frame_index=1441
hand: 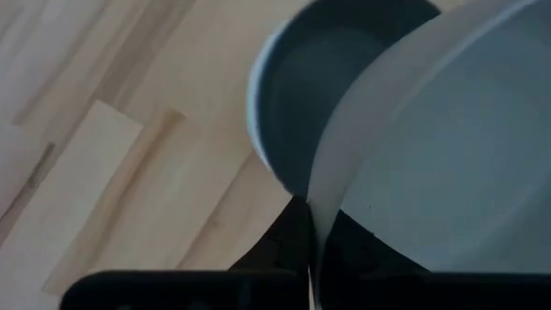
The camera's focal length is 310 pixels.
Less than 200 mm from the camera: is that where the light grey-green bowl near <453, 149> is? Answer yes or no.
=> yes
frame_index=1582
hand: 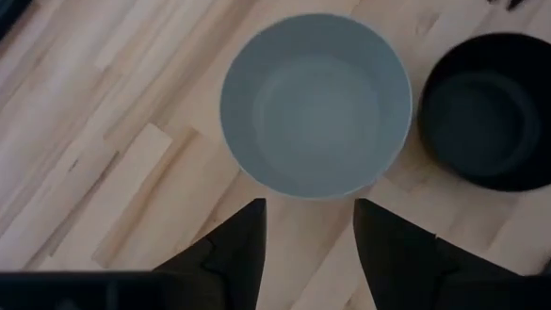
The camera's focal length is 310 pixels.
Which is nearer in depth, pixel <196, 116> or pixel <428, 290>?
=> pixel <428, 290>
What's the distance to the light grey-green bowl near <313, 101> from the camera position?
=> roughly 345 mm
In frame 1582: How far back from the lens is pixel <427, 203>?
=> roughly 344 mm
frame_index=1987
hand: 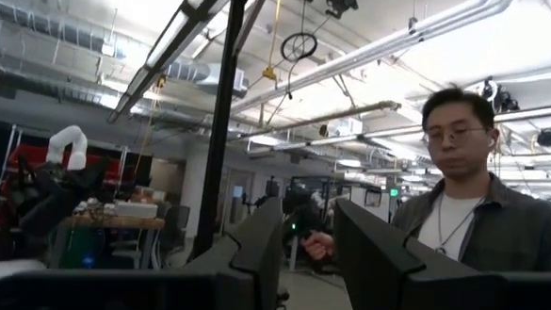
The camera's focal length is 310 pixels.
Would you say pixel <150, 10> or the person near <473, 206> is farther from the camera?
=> pixel <150, 10>
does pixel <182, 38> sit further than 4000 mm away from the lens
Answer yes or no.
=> no
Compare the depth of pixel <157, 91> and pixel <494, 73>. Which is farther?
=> pixel <157, 91>
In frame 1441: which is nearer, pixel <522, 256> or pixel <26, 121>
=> pixel <522, 256>
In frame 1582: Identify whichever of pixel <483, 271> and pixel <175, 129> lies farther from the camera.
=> pixel <175, 129>
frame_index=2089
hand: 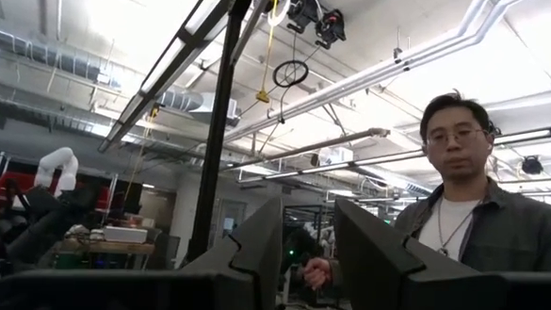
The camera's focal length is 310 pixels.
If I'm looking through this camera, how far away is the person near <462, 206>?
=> roughly 836 mm
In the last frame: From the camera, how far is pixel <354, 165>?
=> roughly 5511 mm
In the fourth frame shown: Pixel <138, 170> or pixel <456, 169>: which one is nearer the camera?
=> pixel <456, 169>
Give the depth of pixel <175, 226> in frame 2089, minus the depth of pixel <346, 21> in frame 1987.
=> 2189 mm
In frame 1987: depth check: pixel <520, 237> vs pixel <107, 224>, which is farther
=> pixel <107, 224>
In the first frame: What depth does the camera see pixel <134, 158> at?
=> roughly 274 mm
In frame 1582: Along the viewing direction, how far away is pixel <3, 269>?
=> roughly 387 mm
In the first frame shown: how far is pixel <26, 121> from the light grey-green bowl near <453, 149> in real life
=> roughly 301 mm
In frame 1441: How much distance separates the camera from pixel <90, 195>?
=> roughly 271 mm
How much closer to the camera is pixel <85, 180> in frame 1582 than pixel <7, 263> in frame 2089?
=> 185 mm
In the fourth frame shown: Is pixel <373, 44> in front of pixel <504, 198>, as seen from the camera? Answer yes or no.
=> no
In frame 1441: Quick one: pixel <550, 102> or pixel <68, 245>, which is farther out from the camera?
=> pixel <68, 245>
